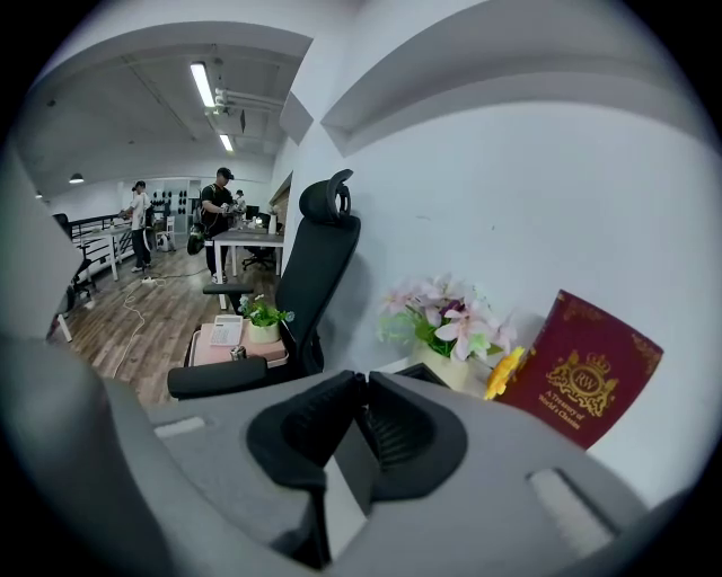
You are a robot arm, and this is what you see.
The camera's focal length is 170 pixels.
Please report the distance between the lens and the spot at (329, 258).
469 millimetres

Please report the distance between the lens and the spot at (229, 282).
2097 millimetres

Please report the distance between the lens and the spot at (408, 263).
445 millimetres

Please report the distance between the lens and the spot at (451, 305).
202 millimetres

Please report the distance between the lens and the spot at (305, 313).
516 millimetres

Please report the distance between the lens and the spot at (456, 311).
197 millimetres

